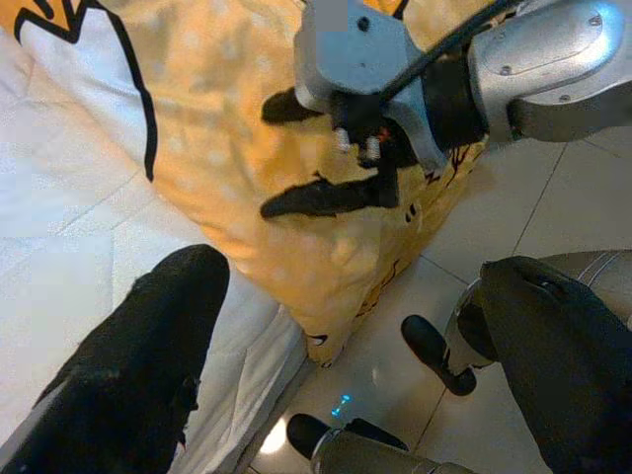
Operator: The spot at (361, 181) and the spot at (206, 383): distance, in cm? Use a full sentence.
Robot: The segment joining the spot at (361, 181) and the spot at (206, 383) has a length of 17.0 cm.
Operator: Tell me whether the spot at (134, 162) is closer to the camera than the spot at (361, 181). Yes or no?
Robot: no
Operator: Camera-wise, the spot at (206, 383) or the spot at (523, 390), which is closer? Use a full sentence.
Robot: Depth-wise, of the spot at (206, 383) and the spot at (523, 390), the nearer is the spot at (523, 390).
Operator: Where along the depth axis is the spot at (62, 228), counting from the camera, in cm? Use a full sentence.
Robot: The distance between the camera and the spot at (62, 228) comes out to 26.3 cm.
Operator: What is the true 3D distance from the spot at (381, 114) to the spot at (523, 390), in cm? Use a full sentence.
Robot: The spot at (381, 114) and the spot at (523, 390) are 13.2 cm apart.
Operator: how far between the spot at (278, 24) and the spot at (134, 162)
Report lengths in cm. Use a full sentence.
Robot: The distance separating the spot at (278, 24) and the spot at (134, 162) is roughly 14.3 cm.
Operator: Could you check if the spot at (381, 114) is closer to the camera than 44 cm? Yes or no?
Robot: yes
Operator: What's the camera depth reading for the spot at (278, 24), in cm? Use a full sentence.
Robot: The spot at (278, 24) has a depth from the camera of 28.5 cm.
